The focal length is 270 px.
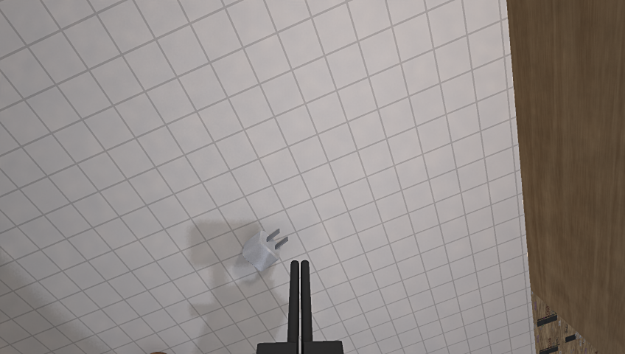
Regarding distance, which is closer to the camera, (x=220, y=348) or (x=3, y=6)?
(x=3, y=6)

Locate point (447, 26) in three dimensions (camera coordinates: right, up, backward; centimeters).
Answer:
(11.2, 12.4, -22.0)

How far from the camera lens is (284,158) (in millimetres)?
250

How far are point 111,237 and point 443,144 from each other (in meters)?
0.339

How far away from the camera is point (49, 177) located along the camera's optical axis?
23.7 centimetres

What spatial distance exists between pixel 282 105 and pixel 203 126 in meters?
0.071

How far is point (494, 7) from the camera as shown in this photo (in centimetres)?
21.8

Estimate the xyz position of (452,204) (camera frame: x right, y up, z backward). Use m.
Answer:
(0.150, -0.030, -0.287)

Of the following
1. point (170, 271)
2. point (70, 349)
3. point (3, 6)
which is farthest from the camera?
point (70, 349)

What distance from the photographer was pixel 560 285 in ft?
2.161

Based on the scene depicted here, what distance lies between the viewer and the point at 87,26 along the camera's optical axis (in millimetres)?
198

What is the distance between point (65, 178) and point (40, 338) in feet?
0.698

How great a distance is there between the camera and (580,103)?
438 mm

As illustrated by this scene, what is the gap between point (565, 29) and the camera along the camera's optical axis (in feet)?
1.363

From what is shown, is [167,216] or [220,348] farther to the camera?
[220,348]

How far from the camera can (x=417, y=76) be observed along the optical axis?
233 millimetres

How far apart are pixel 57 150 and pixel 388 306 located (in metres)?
0.380

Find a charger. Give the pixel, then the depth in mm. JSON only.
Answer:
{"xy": [262, 249], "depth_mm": 258}
